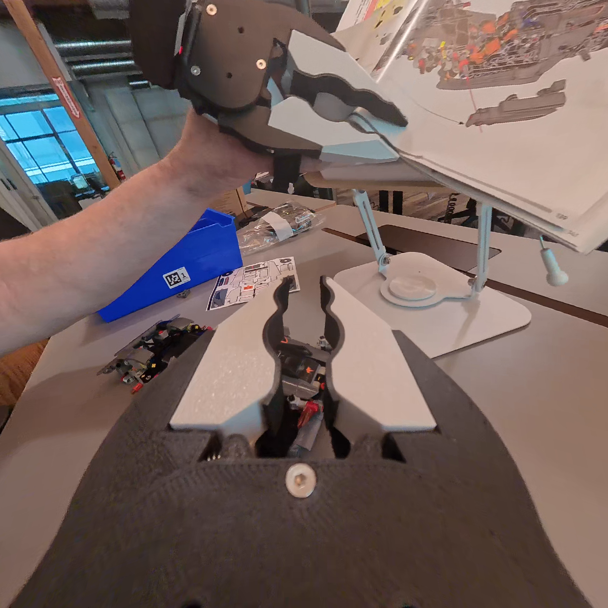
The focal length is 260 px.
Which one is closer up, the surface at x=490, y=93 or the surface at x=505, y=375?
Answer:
the surface at x=490, y=93
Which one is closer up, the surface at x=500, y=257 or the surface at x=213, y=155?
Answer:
the surface at x=213, y=155
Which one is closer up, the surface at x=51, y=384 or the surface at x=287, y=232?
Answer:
the surface at x=51, y=384
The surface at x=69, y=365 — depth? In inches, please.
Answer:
14.3 in
